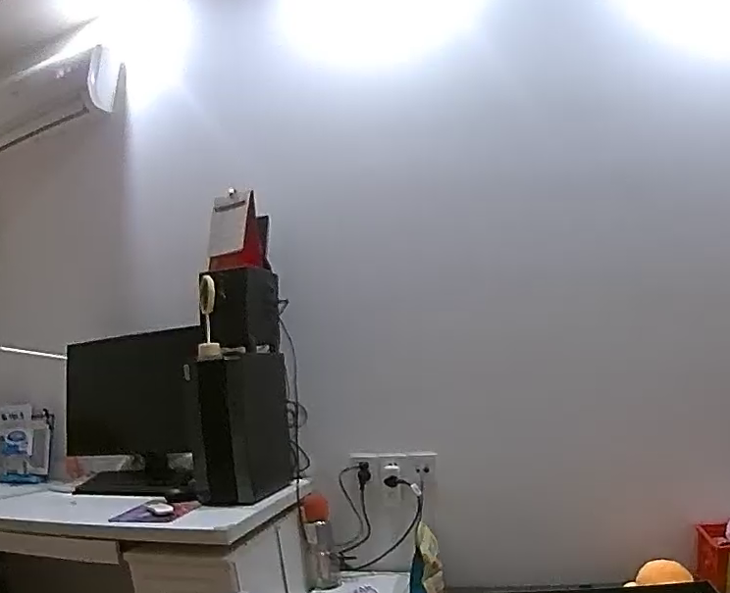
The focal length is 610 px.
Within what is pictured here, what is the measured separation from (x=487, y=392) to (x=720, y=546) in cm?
73.9

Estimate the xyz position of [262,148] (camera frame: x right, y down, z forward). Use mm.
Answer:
(-336, -471, 1867)

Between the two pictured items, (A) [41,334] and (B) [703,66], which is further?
(A) [41,334]

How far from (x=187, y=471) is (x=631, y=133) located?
159.9 centimetres

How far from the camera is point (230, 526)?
119.8 centimetres

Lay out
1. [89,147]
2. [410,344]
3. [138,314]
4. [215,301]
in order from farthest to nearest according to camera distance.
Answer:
[89,147]
[138,314]
[410,344]
[215,301]

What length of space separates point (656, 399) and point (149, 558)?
1343 millimetres

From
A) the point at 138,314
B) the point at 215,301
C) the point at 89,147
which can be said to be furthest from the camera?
the point at 89,147

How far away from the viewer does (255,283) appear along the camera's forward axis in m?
1.55

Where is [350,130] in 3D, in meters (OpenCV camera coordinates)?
(-0.060, -0.501, 1.791)

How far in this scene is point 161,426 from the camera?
1.66m

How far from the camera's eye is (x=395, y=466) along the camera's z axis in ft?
5.31

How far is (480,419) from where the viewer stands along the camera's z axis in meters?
1.58

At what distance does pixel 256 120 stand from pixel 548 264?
1027mm

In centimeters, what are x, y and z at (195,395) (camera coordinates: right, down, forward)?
(-42.2, 22.3, 143.9)

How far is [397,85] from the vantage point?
1.77 metres

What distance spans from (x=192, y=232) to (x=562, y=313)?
116.7cm

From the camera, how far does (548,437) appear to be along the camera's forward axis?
152.9cm

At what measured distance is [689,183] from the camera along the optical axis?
1.51 metres

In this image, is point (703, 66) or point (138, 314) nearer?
point (703, 66)

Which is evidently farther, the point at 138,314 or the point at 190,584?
the point at 138,314

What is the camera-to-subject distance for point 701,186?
1.50m

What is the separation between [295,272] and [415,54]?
753 mm
